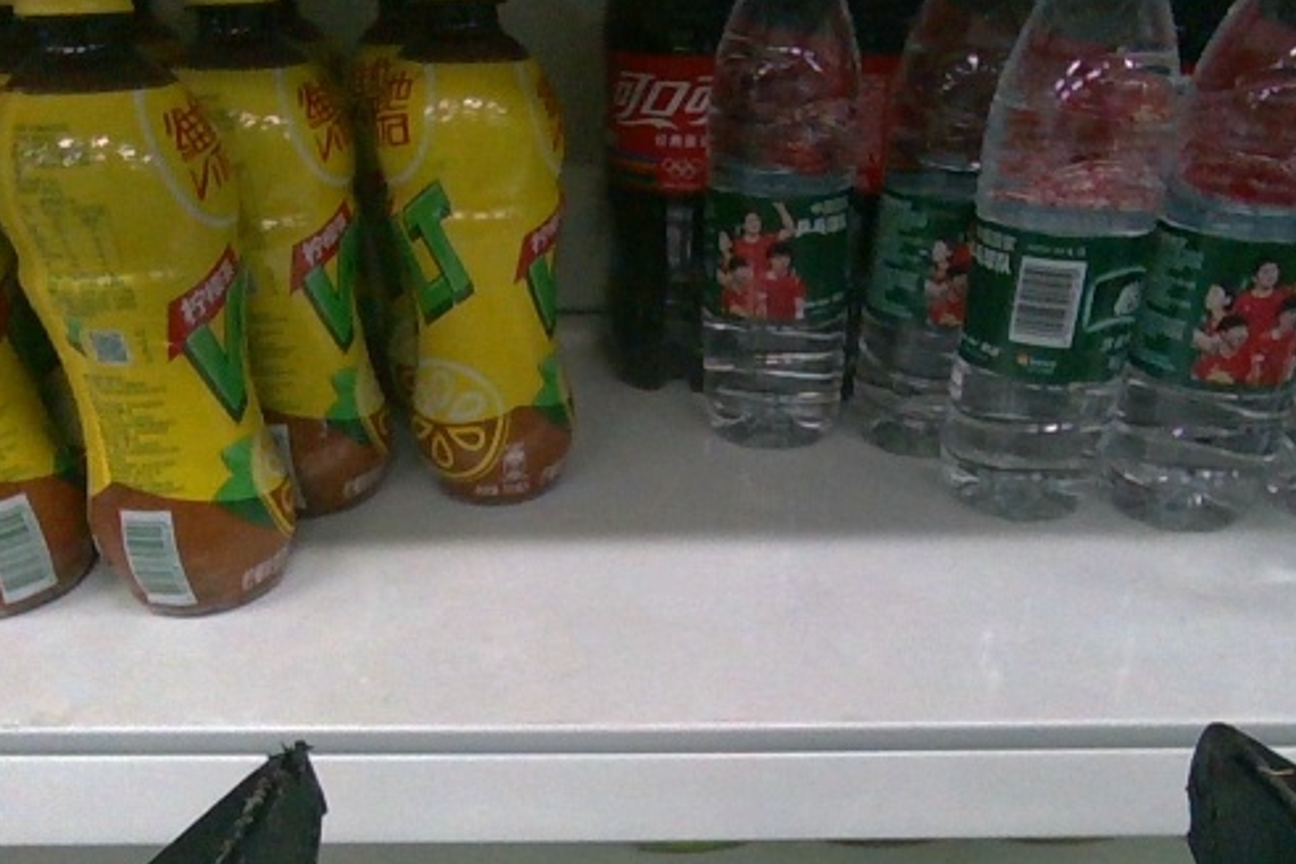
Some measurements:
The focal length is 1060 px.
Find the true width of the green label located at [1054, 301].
approx. 0.059 meters
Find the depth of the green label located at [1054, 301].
approx. 0.377 meters
